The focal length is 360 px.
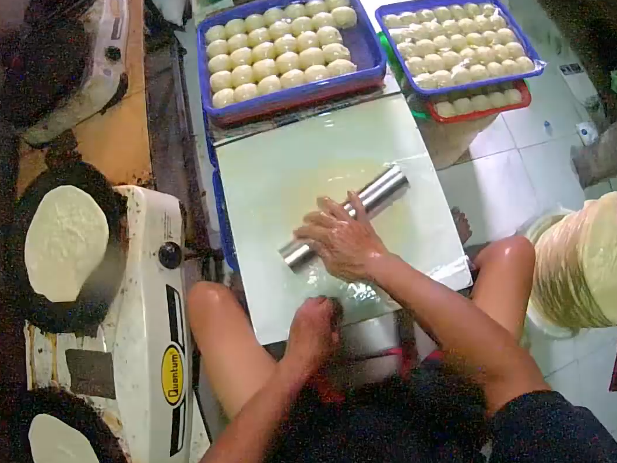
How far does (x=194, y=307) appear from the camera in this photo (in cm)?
62.1

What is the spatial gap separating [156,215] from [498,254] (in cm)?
63.7

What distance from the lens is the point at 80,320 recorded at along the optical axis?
56.1 cm

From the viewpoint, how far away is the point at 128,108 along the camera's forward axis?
774mm

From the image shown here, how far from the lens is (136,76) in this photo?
80.7cm

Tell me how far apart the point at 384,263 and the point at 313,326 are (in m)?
0.14

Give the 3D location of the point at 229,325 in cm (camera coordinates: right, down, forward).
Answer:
(-13.6, 16.3, 59.8)

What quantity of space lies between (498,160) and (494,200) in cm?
14.1

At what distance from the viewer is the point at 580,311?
50.4 cm

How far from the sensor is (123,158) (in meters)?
0.75

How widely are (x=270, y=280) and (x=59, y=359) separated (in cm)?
46.5

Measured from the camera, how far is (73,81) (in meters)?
0.67

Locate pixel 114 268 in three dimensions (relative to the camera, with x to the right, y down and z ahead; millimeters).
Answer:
(-348, 69, 575)

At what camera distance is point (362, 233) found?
555 millimetres

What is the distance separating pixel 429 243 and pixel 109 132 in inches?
30.41

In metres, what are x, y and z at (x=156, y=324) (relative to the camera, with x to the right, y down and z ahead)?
(-0.264, 0.164, 0.575)

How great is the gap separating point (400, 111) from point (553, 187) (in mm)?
776

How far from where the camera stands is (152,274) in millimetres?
593
